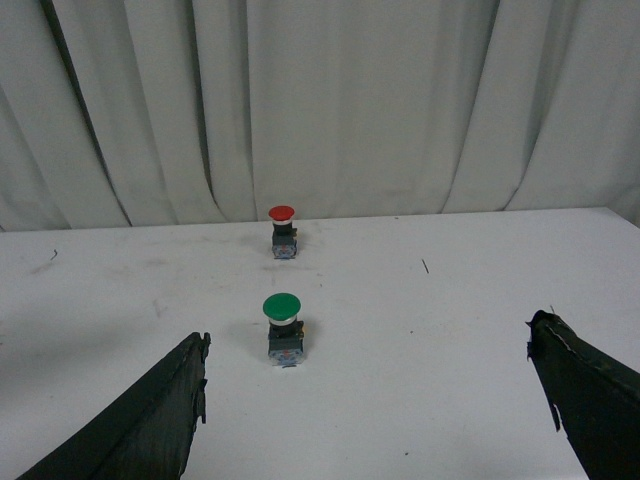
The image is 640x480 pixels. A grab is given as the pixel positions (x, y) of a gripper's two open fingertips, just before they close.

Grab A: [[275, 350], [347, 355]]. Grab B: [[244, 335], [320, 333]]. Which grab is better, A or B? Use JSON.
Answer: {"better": "B", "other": "misses"}

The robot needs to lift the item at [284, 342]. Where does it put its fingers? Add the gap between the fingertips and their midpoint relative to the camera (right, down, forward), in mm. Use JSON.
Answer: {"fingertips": [[255, 325], [311, 325]], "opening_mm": 61, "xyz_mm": [-41, 88, 436]}

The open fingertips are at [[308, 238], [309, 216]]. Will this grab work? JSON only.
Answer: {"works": false, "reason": "misses"}

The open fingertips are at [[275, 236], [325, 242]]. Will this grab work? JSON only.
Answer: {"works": false, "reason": "finger_hits_object"}

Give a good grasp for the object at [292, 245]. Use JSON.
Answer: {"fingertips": [[264, 229], [301, 228]]}

